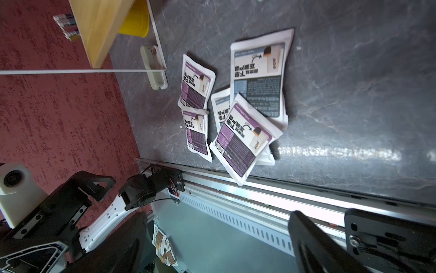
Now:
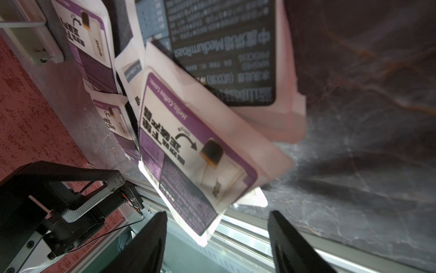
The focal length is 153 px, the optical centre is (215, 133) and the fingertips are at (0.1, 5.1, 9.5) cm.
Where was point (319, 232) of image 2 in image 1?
[298, 180]
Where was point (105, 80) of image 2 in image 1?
[198, 102]
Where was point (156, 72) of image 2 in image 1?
[239, 103]
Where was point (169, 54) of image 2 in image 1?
[245, 98]
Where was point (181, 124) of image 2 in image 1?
[247, 121]
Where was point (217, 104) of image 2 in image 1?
[261, 115]
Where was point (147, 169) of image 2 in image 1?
[218, 144]
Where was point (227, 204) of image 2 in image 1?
[260, 150]
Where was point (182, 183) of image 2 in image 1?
[239, 147]
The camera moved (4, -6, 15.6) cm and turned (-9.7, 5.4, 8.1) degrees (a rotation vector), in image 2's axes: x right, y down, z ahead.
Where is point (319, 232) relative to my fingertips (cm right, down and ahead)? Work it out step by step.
Match in image 1: (298, 180)
Lens distortion: small
Corrected for the turn = (298, 180) rotated by (9.7, -5.4, -8.1) degrees = (282, 141)
Disparity in y = 141 - 232 = -91 px
Pixels from centre = 141 - 133 = 8 px
Depth = (focal length × move down - pixels from centre × move ahead) / disparity = (153 × (-6) - 8 × 15.6) / (-91) = (-918 - 124.8) / (-91) = -1042.8 / (-91) = 11.5 cm
Right of the camera ≈ 7.9 cm
Down from the camera ≈ 7.0 cm
From the fingertips = (right, down, depth) - fingertips = (7.9, 7.0, 11.5) - (0.1, 5.1, 9.5) = (7.8, 1.9, 2.0) cm
Between the fingers? no
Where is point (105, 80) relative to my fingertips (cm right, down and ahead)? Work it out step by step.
Match in image 1: (198, 102)
Lens distortion: small
Corrected for the turn = (198, 102) rotated by (9.7, -5.4, -8.1) degrees = (176, 77)
Disparity in x = 176 - 105 = 71 px
Pixels from centre = 176 - 215 = -39 px
Depth = (focal length × move right - pixels from centre × move ahead) / disparity = (153 × 4 - (-39) × 15.6) / 71 = (612 - (-608.4)) / 71 = 1220.4 / 71 = 17.2 cm
Right of the camera ≈ -12.3 cm
Down from the camera ≈ -5.6 cm
From the fingertips = (right, down, depth) - fingertips = (-12.3, -5.6, 17.2) - (0.1, 5.1, 9.5) = (-12.4, -10.7, 7.7) cm
Between the fingers? no
